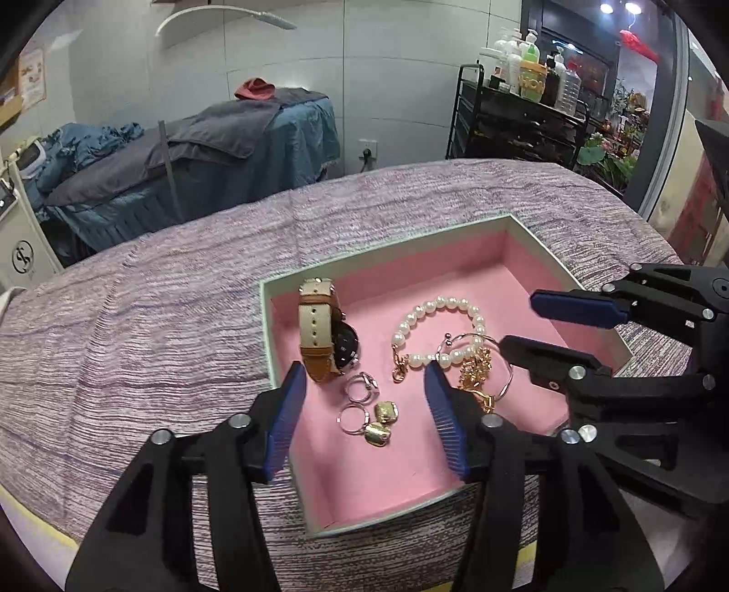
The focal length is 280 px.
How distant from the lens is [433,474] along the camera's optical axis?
132mm

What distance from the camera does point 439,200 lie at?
0.975 feet

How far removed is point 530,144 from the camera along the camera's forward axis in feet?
2.004

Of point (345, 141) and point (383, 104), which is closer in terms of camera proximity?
point (383, 104)

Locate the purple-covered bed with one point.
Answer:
[137,318]

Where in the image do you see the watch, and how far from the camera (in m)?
(326, 339), 0.142 m

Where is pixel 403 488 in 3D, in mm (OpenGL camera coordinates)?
(23, -108, -128)

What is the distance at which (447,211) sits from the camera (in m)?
0.281

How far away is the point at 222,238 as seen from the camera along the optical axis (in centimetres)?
28.7

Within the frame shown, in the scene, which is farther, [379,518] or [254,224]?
[254,224]

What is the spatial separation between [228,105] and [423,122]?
2.709 feet

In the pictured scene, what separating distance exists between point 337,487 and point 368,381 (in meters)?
0.070

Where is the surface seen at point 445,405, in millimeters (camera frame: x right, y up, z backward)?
(29, -39, -91)

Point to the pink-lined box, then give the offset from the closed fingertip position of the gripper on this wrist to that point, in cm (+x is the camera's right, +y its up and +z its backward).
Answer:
(548,276), offset (13.7, 4.8, -4.4)

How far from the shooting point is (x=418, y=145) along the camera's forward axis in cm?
113.7

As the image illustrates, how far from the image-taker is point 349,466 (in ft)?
0.455

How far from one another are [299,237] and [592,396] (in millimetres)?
263

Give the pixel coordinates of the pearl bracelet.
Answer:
[438, 332]

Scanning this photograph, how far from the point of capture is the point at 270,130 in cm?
60.4

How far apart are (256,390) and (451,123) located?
1271 millimetres

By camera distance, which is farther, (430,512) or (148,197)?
(148,197)
